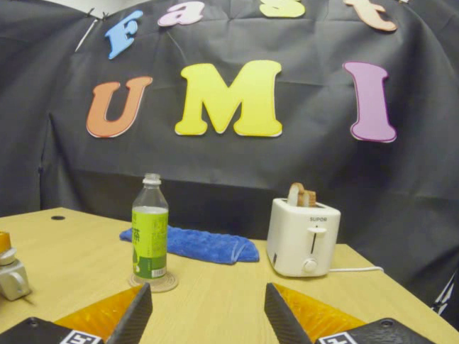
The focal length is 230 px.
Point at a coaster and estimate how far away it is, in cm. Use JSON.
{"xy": [164, 284], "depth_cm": 38.0}
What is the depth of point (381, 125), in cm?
50.6
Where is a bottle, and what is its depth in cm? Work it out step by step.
Pixel: (148, 208)
Edge pixels: (132, 227), (167, 227)
Apparent size = 167 - 132 = 35 px
Real size: about 5.9 cm
Distance = focal length * real size / apparent size = 230 * 5.9 / 35 = 38.8 cm
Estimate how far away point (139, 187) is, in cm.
78.7
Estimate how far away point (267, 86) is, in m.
0.648
